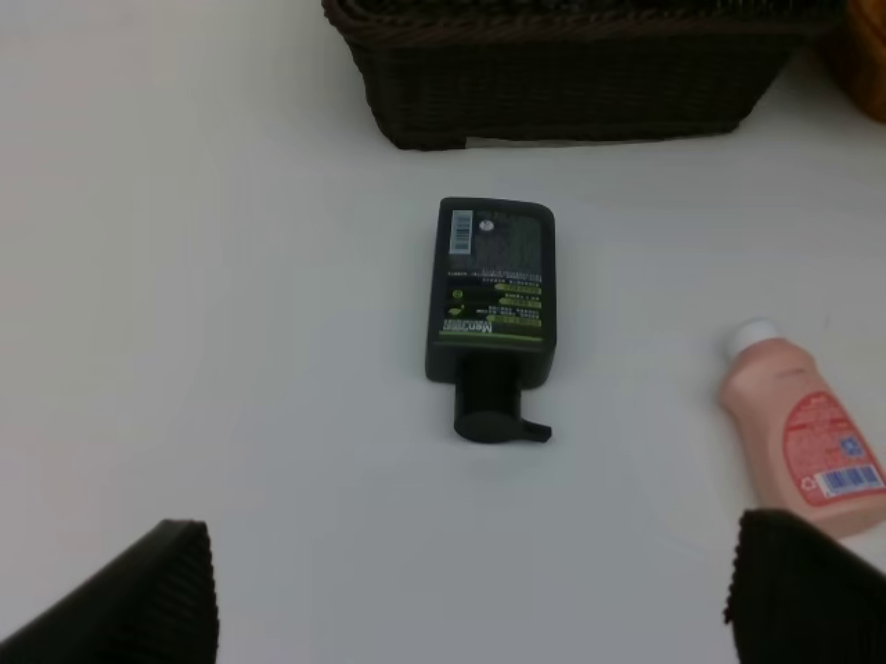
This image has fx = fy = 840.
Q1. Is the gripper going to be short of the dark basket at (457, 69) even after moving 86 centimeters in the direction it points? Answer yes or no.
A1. no

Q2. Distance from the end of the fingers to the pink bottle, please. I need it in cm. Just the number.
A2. 29.9

